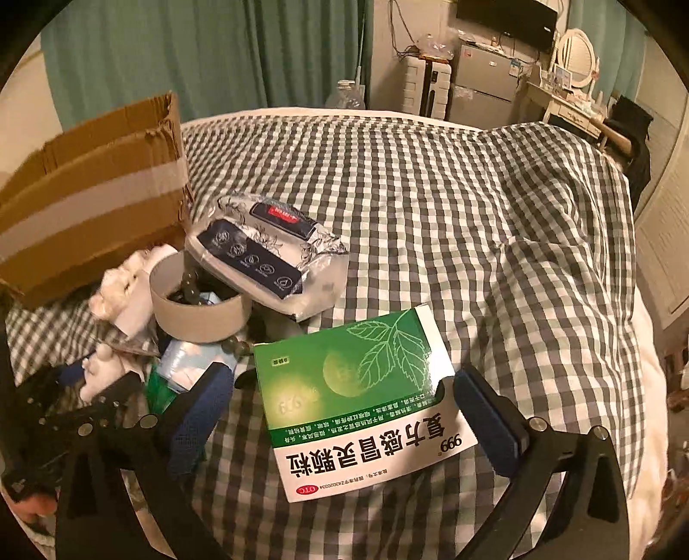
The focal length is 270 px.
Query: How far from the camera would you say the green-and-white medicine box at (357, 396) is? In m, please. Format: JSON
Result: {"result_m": 0.105}
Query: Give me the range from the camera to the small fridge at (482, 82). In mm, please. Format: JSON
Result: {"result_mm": 1031}
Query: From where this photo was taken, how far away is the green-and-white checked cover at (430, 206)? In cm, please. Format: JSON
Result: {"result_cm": 28.0}
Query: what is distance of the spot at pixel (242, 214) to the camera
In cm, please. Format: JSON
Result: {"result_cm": 18.1}
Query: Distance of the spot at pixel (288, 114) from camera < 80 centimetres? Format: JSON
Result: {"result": true}
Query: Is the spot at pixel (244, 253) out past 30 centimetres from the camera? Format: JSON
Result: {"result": false}
